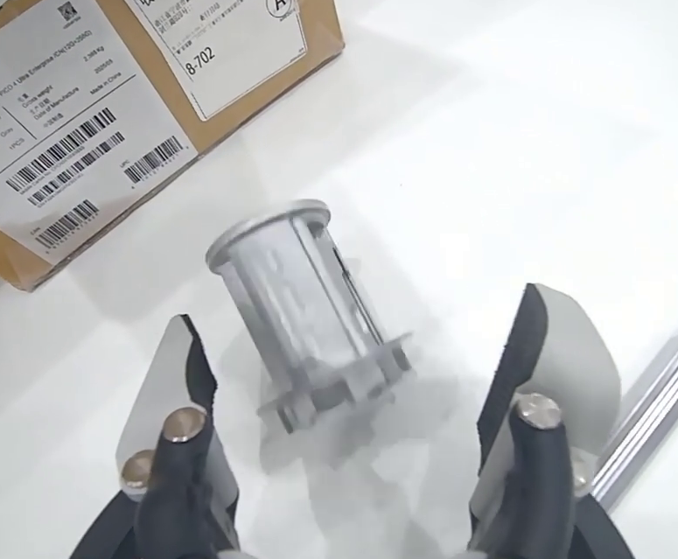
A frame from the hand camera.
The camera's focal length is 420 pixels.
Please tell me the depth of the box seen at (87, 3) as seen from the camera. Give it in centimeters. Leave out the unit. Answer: 17.2
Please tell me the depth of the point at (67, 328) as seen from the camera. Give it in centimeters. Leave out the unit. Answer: 21.8
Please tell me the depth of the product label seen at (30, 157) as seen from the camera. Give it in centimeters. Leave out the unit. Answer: 19.7
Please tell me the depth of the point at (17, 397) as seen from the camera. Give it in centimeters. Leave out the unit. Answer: 20.8
